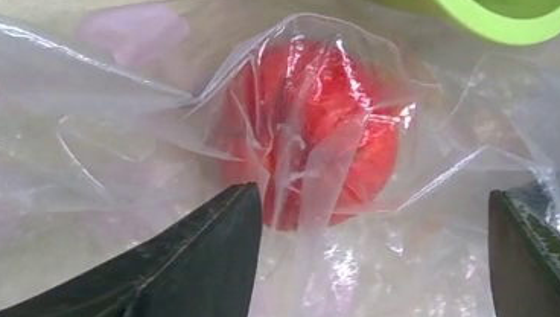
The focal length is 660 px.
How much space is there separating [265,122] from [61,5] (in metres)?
0.07

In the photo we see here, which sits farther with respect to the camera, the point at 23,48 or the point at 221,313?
the point at 23,48

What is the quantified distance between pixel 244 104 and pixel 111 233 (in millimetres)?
56

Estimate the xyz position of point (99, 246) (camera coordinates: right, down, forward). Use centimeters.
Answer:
(-5.3, 2.6, 21.4)

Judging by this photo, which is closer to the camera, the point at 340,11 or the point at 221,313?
the point at 221,313

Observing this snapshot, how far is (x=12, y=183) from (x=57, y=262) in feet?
0.09

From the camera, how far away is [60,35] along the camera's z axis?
20.4 cm

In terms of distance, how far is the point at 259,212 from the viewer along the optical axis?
15.0 cm

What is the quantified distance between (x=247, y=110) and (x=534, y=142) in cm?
12.2

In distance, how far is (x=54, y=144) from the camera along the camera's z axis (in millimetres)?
205

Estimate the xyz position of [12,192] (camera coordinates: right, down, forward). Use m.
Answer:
(-0.073, 0.009, 0.201)

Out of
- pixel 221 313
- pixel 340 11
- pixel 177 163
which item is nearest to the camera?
pixel 221 313

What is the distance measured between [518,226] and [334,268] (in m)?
0.15

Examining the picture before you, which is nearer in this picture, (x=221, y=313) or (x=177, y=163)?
(x=221, y=313)

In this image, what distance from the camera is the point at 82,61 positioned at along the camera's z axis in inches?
8.16

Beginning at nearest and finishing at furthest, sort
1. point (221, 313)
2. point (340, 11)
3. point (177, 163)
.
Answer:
point (221, 313), point (177, 163), point (340, 11)

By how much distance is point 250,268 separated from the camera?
14.2 centimetres

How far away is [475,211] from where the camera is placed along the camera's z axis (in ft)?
0.93

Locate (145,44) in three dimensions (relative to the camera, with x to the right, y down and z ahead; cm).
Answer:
(-4.2, -3.6, 21.7)

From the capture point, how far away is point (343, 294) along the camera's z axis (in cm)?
25.7

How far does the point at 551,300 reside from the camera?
0.273 feet

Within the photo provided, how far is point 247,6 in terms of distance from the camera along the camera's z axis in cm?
23.5

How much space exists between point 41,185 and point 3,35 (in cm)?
4.3
